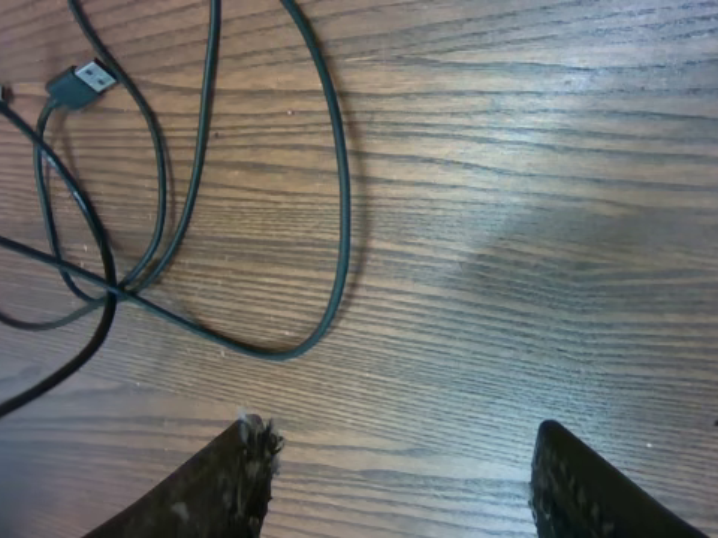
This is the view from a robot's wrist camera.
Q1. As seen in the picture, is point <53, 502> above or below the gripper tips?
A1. Below.

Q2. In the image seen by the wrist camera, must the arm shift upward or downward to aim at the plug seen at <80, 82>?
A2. Up.

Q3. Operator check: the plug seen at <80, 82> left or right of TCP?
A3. Left.

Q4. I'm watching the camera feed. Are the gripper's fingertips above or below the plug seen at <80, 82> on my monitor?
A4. Below.

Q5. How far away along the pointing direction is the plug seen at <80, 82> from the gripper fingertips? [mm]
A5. 163 mm.

